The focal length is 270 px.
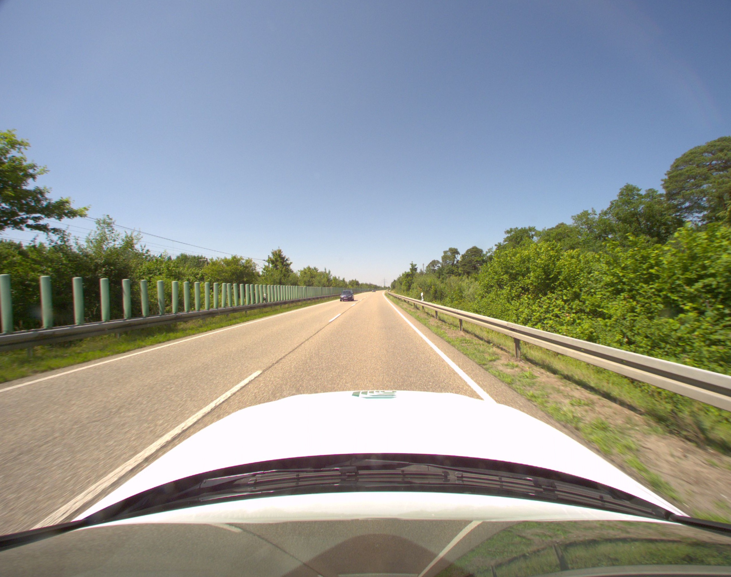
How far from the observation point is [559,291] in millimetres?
9681

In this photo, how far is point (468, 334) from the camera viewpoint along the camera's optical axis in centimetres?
937

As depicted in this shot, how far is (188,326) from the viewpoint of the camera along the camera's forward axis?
36.7 ft

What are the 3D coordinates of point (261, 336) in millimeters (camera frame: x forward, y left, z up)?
(9101, 3635, -1637)

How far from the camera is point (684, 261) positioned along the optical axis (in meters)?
5.60

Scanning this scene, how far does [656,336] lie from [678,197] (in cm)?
3358

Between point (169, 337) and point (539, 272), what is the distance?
12.9 m

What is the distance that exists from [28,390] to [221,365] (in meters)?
2.77

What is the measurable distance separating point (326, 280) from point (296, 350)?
159 ft

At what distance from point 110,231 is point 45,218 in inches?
100

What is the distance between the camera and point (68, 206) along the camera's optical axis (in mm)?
8914

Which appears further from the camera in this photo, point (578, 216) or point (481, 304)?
point (578, 216)

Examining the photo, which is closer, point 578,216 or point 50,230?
point 50,230

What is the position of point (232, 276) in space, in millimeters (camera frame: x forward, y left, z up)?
(23218, 11704, 866)

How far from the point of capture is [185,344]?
7.94m

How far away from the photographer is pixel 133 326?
8.24 meters

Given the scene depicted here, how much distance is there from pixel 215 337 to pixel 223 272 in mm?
16465

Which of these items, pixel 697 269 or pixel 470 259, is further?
pixel 470 259

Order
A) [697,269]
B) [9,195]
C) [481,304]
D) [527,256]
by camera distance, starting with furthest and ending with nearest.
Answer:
[481,304], [527,256], [9,195], [697,269]

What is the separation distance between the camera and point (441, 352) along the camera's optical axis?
643cm

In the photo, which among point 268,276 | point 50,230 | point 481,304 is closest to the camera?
point 50,230

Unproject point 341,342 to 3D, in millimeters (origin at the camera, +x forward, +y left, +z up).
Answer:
(7875, 839, -1588)

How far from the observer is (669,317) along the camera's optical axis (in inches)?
236
